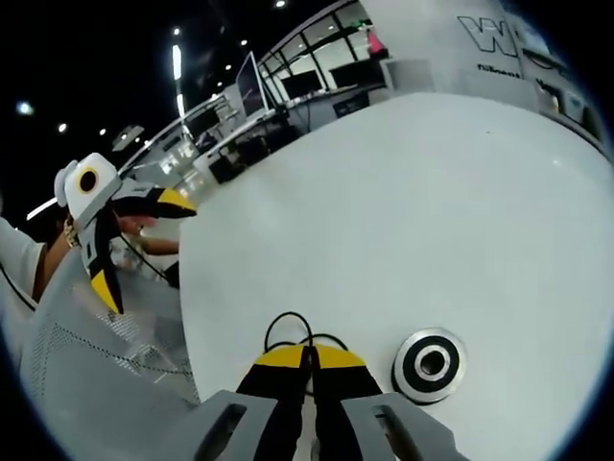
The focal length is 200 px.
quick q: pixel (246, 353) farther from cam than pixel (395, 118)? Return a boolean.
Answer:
False
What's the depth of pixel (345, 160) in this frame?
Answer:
31.8cm.
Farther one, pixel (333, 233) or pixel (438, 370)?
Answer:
Pixel (333, 233).
